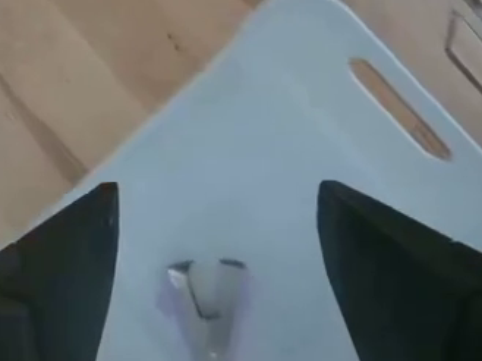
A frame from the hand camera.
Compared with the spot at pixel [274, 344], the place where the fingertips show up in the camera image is higher.
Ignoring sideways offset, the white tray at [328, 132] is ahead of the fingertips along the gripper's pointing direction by 4.8 inches.
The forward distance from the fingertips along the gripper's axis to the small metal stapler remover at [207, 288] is 3.7 inches.
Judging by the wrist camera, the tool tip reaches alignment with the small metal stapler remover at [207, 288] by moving down.
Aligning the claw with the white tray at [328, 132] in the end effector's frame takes 2.5 inches right and 1.3 inches down.
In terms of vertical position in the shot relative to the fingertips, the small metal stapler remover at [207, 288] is further down.
